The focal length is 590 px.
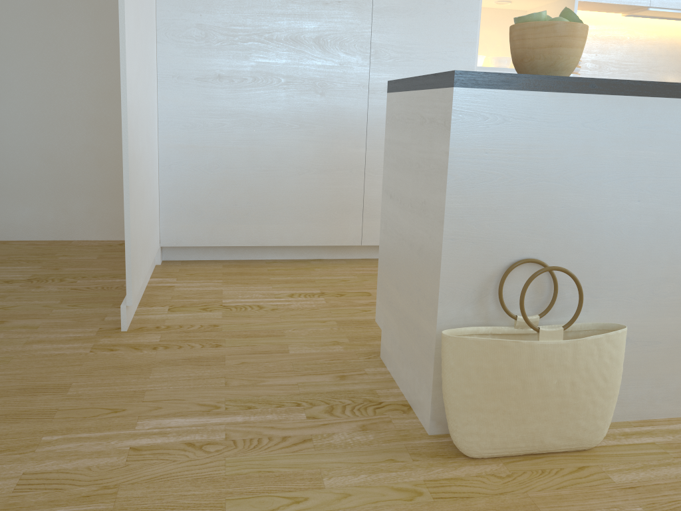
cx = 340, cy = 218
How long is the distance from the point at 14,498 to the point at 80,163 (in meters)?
2.61

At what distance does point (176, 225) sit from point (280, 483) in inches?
78.7

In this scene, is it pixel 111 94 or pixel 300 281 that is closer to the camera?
pixel 300 281

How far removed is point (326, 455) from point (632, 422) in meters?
0.90

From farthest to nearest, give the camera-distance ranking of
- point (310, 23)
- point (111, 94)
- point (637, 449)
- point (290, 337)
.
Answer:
point (111, 94) > point (310, 23) > point (290, 337) > point (637, 449)

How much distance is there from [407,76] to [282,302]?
1436mm

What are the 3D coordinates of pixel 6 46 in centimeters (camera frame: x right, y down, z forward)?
(-190, -98, 335)

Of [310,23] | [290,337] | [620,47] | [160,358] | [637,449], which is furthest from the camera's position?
[620,47]

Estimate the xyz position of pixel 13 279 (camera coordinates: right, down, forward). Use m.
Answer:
(-1.54, 0.29, 2.78)

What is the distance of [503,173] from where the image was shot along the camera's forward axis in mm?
1478

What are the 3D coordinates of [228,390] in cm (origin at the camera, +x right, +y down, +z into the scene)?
(-34, 52, 178)

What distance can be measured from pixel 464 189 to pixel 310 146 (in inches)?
71.0

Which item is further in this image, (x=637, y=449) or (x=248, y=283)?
(x=248, y=283)

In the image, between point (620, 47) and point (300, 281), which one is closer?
point (300, 281)

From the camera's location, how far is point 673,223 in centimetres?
160

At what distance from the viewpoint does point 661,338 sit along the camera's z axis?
1661 millimetres

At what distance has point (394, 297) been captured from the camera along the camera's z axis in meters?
1.89

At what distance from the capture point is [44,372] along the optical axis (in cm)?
185

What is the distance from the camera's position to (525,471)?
1431mm

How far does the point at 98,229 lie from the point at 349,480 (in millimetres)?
2777

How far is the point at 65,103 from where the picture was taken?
11.4 ft

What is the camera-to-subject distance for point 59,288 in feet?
8.80

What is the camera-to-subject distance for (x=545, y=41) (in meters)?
1.52
